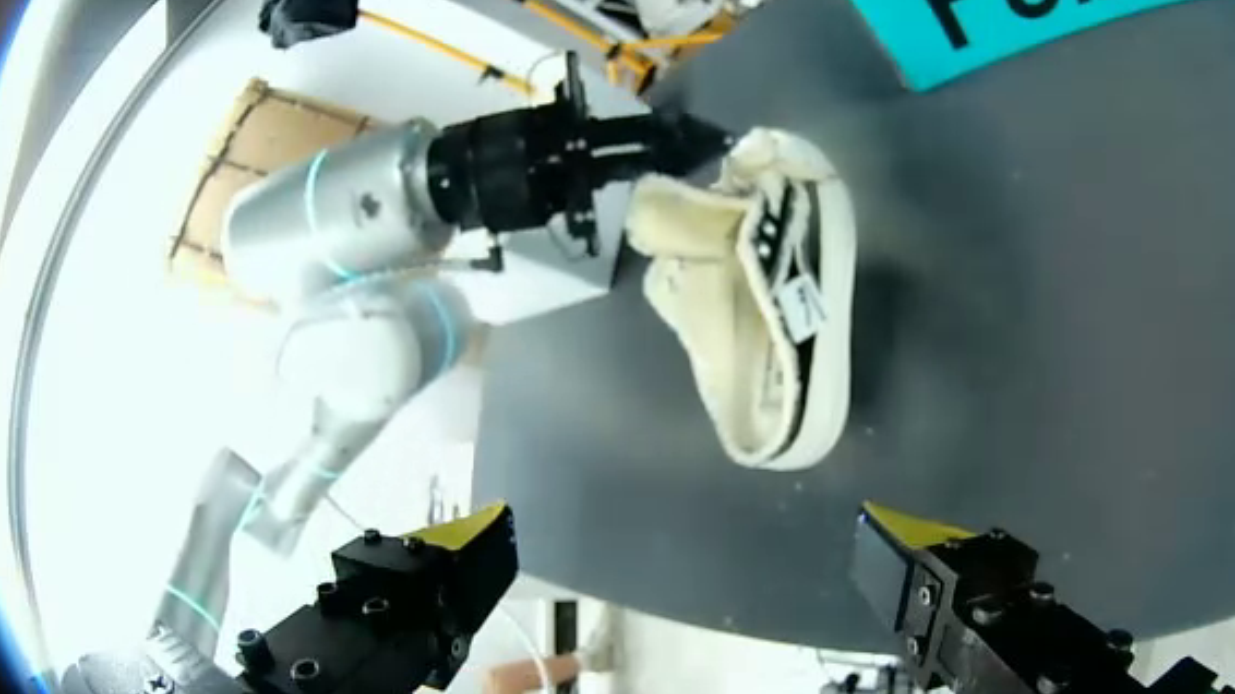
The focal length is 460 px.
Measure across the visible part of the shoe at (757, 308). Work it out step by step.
Physical size: about 12.7 cm
Edge pixels: (681, 342), (854, 266)
Size in pixels = sqrt((854 - 681)^2 + (342 - 266)^2) = 189 px
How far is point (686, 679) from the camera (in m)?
1.16
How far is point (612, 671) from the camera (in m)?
1.40
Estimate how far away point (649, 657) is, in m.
1.30
